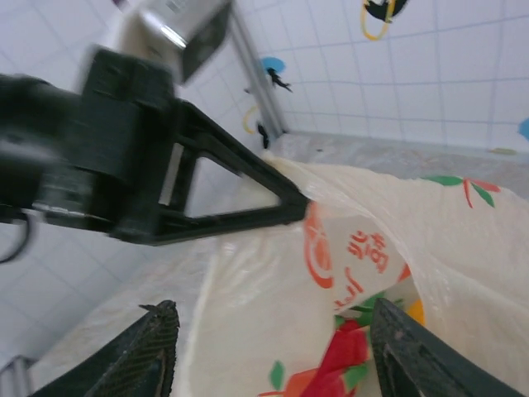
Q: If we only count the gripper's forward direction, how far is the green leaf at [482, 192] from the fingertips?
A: Around 7.8 centimeters to go.
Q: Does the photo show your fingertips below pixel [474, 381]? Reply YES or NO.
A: NO.
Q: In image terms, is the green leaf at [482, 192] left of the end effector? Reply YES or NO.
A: NO
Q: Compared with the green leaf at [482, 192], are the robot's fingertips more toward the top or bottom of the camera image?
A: The robot's fingertips are closer to the bottom edge than the green leaf at [482, 192].
